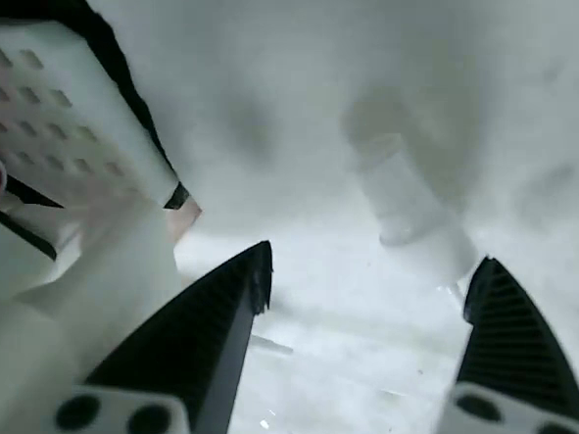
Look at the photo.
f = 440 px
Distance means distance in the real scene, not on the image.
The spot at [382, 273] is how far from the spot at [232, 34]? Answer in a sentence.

The distance from the spot at [232, 34] to the spot at [382, 273] is 9.1 cm.

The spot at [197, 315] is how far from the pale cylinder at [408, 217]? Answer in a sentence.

The distance from the pale cylinder at [408, 217] to the spot at [197, 315] is 7.1 cm.

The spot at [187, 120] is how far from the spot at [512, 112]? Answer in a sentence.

The distance from the spot at [512, 112] to the spot at [187, 120] is 9.8 cm.

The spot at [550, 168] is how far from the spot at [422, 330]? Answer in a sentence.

The distance from the spot at [422, 330] to the spot at [550, 168] is 7.2 cm.

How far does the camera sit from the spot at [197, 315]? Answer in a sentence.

The distance from the camera to the spot at [197, 315] comes out to 10.6 cm.

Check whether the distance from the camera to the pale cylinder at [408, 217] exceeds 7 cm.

Yes.

